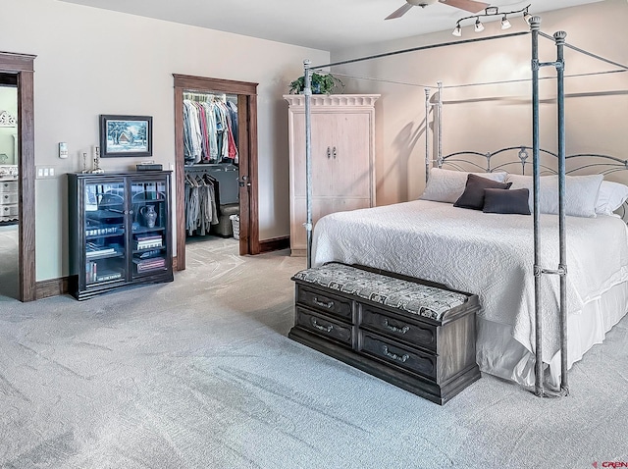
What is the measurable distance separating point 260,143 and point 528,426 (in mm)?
4917

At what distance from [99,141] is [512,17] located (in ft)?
14.1

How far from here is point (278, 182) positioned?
22.6 feet

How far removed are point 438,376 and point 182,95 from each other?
166 inches

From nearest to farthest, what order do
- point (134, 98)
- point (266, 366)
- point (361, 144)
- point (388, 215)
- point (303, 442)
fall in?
point (303, 442)
point (266, 366)
point (388, 215)
point (134, 98)
point (361, 144)

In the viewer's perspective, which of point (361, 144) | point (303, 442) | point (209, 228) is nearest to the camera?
point (303, 442)

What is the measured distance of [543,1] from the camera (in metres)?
4.72

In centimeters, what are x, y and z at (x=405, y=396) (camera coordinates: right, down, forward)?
(50, 88, 281)

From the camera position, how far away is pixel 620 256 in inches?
147

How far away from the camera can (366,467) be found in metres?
2.16

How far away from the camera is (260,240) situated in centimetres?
673

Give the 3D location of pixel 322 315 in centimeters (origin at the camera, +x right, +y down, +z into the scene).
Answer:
(5, 53, 342)

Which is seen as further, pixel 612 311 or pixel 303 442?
pixel 612 311

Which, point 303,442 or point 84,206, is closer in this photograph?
point 303,442

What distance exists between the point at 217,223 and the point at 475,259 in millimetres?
5313

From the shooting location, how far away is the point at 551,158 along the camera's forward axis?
5145mm

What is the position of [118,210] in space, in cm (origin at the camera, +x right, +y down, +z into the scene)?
(-187, -23, 496)

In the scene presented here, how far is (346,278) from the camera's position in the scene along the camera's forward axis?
3398 millimetres

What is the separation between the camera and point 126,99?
17.1 ft

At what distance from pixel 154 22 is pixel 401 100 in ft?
9.71

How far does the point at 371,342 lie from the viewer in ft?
10.3

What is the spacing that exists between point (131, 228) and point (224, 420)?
2.99 meters

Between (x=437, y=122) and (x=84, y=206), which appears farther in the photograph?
(x=437, y=122)
